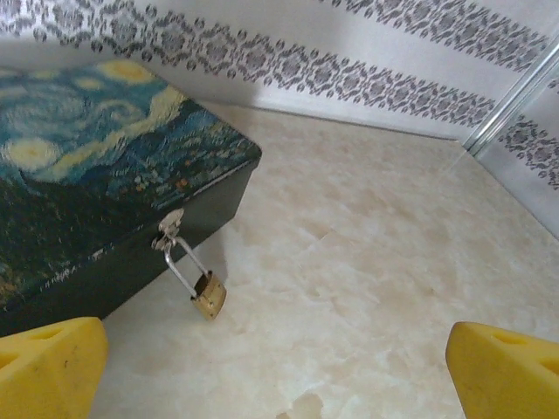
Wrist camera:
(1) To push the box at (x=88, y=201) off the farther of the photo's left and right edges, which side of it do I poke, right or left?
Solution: Left.
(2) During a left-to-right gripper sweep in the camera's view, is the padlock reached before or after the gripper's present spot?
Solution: Before.
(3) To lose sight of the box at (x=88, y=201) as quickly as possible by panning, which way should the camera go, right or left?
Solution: Right.
